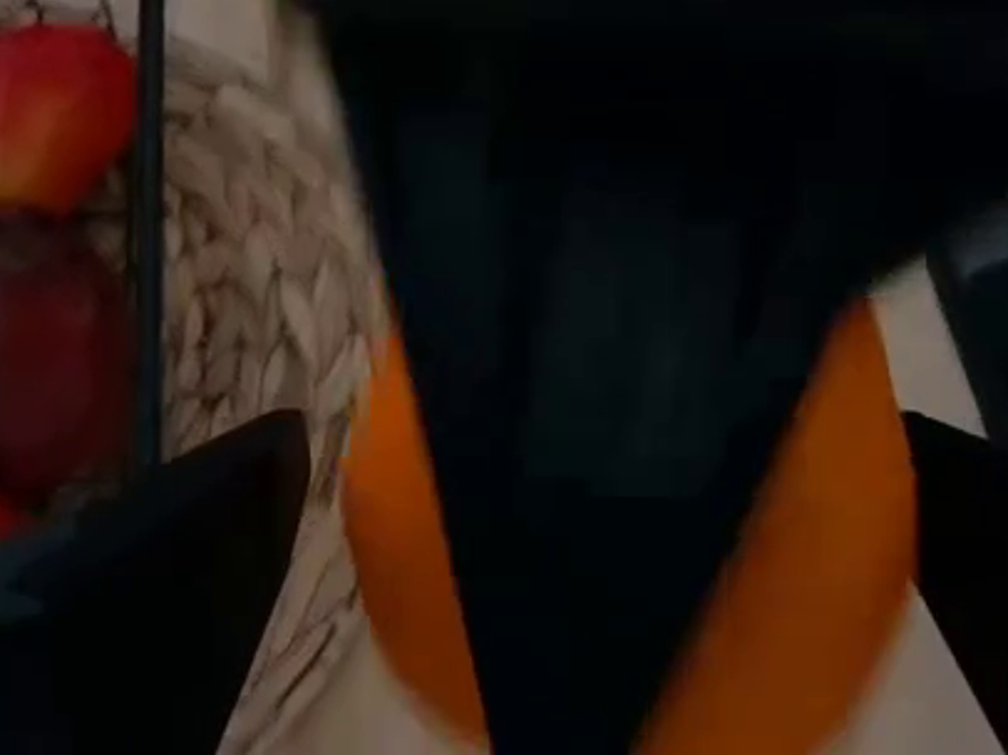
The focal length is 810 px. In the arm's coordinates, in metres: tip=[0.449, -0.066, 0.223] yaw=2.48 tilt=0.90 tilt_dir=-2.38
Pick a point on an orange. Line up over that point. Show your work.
Orange: pixel (828, 582)
Where the gripper would land: (608, 455)
Gap right in the picture ≈ 0.011 m
Gap up in the picture ≈ -0.023 m
Picture right, in the arm's axes = (cos(yaw), sin(yaw)) = (cos(2.48), sin(2.48)) = (-0.789, 0.614)
Picture up, in the arm's axes = (-sin(yaw), cos(yaw)) = (-0.614, -0.789)
Move = gap right · picture right + gap up · picture up = 0.011 · (-0.789, 0.614) + (-0.023) · (-0.614, -0.789) = (0.005, 0.025) m
Goal = tip + move = (0.449, -0.066) + (0.005, 0.025) = (0.454, -0.041) m
Length of the move = √(0.005² + 0.025²) = 0.025 m
Lined up before the move (within 0.02 m)? 0.025 ≥ 0.02, so no
